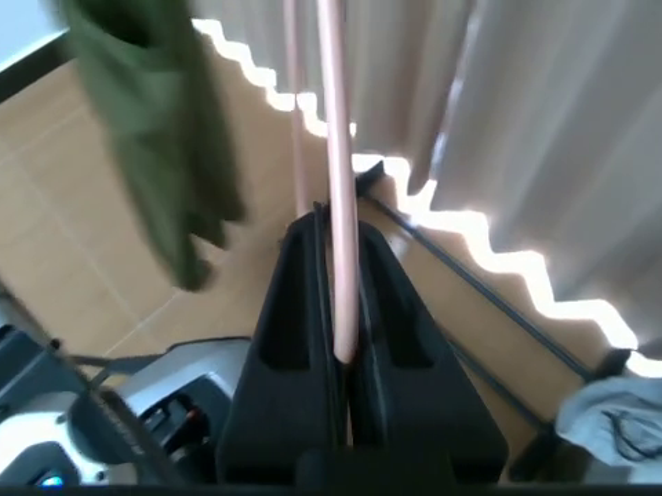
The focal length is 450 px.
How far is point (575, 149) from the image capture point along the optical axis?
826mm

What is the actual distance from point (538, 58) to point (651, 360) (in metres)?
0.735

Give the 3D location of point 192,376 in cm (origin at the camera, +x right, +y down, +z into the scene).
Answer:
(-26.1, 24.4, 83.9)

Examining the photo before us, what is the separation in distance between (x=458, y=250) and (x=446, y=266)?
59 mm

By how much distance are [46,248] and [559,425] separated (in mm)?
1358

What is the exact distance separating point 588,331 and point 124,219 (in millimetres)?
1272

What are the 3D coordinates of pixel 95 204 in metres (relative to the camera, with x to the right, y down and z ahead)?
(-0.723, -0.133, 1.348)

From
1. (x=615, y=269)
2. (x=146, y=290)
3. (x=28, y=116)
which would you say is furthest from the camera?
(x=28, y=116)

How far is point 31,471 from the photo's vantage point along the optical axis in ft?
1.144

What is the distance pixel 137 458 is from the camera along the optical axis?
14.34 inches

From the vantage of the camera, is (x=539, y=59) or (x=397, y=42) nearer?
(x=539, y=59)

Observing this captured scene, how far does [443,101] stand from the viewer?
976 mm

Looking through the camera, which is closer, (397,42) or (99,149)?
(397,42)

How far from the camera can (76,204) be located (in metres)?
1.353

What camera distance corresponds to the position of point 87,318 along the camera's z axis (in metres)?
1.190

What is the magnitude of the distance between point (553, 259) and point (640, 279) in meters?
0.175

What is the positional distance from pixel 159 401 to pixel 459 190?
2.775ft

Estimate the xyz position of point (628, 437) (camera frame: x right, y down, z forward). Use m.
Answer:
(0.385, 0.247, 0.612)

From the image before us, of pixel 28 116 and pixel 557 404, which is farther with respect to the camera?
pixel 28 116

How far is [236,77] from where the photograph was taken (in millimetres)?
1550

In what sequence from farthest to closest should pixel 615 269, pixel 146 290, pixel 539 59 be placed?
1. pixel 146 290
2. pixel 615 269
3. pixel 539 59

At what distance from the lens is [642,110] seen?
0.702m

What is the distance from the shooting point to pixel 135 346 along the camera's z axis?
115.2 cm
